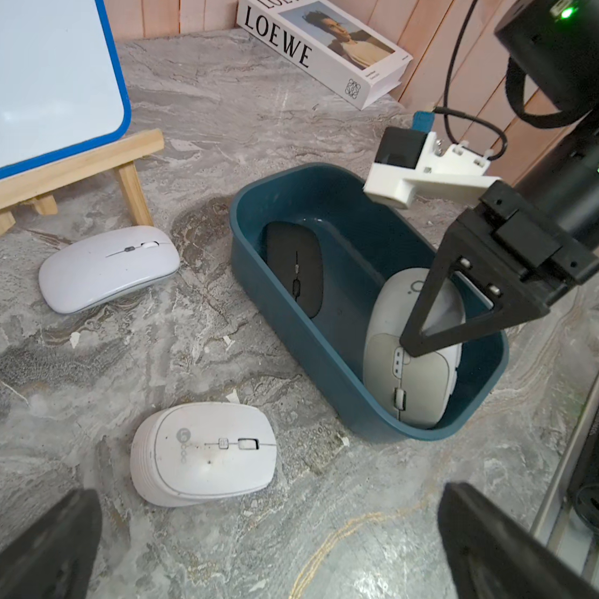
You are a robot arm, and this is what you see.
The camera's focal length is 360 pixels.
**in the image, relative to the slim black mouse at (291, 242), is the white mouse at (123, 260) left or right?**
left

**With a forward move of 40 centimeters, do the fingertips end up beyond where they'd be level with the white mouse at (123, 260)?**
yep

